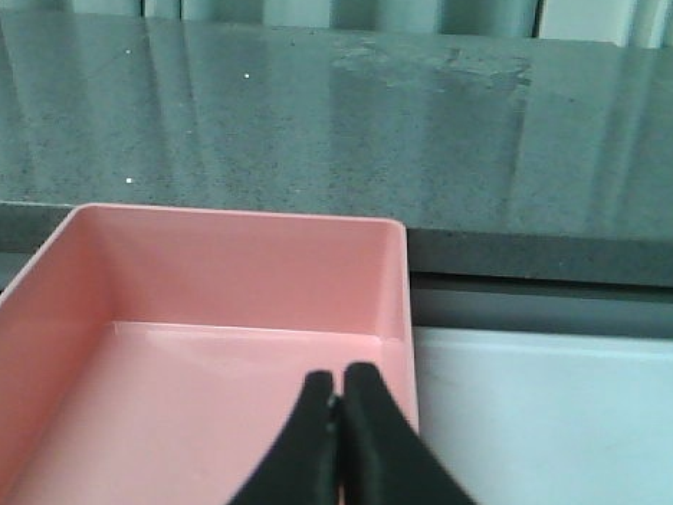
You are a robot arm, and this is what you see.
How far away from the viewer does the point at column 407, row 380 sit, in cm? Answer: 37.4 cm
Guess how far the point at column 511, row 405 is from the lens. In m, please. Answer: 0.508 m
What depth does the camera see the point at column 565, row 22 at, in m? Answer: 1.070 m
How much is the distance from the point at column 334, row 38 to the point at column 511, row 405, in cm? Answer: 67.3 cm
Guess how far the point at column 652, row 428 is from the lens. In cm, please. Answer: 49.5 cm
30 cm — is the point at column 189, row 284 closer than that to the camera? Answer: no
